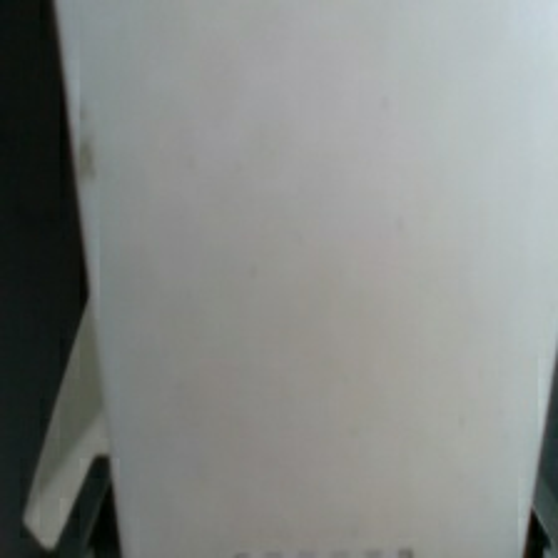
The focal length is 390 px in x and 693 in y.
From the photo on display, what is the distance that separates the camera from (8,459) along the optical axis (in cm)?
24.2

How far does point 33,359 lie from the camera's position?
0.230 metres

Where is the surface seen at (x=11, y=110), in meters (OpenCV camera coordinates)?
(-0.136, -0.046, 0.197)

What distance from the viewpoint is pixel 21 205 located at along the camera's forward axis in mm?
209

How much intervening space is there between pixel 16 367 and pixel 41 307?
0.091 ft

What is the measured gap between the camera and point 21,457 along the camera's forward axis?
9.58 inches

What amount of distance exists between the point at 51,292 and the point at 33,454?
0.215 feet

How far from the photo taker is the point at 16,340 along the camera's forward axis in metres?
0.225

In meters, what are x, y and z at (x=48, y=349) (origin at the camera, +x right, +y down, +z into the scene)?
(-0.136, 0.025, 0.230)

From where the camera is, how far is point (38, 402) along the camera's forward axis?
237 millimetres

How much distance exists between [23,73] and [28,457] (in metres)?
0.133

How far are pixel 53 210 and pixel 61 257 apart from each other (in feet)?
0.051

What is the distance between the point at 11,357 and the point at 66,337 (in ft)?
0.103

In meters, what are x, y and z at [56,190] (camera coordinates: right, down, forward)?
(-0.121, -0.025, 0.210)

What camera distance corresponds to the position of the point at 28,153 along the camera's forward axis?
20.3 cm

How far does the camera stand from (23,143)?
0.202 metres

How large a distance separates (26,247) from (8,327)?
0.031m

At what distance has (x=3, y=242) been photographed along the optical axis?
0.212 meters
